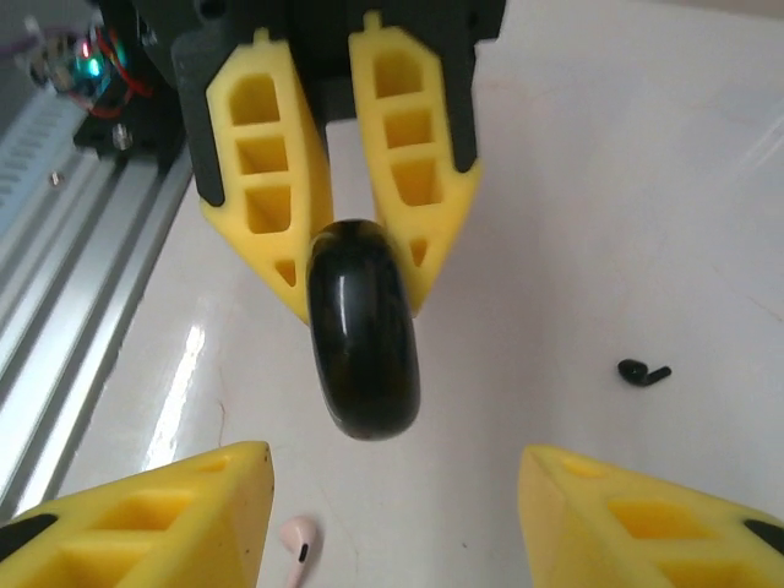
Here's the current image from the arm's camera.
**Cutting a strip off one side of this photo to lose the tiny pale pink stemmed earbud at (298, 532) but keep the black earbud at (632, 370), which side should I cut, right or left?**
Left

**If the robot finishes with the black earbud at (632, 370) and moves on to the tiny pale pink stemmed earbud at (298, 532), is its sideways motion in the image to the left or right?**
Left

